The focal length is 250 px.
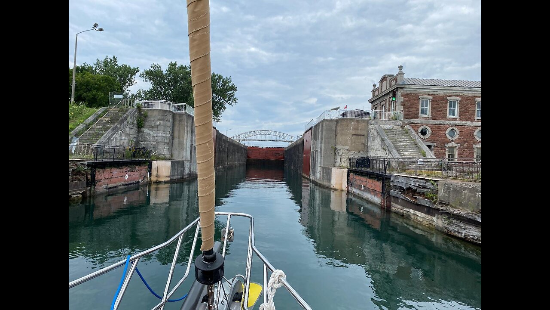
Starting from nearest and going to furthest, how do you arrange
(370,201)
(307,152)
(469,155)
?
(370,201), (469,155), (307,152)

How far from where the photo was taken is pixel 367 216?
13008 millimetres

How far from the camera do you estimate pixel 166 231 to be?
31.4 ft

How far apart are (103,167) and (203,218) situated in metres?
16.2

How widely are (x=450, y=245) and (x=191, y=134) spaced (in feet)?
73.3

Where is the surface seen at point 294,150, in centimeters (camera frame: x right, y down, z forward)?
(389, -90, 5062)

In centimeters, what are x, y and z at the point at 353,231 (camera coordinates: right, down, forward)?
(330, 321, 1071)

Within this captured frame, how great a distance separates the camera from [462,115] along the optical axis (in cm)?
2566

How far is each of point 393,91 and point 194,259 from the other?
87.0 ft

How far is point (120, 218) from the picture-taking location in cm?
1082

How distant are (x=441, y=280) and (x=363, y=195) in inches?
447

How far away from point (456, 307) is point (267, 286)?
5030mm

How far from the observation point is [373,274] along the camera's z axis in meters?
6.92

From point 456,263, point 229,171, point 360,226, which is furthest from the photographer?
point 229,171

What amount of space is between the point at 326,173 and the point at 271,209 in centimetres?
1023

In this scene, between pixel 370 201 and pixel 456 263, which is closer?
pixel 456 263

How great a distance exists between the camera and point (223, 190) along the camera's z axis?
20.1m

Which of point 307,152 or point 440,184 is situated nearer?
point 440,184

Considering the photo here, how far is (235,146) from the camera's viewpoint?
54344 mm

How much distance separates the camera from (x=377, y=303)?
555 centimetres

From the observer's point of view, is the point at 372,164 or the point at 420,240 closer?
the point at 420,240

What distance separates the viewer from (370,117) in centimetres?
2423

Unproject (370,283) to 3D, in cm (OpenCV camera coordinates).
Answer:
(239, 323, 638)
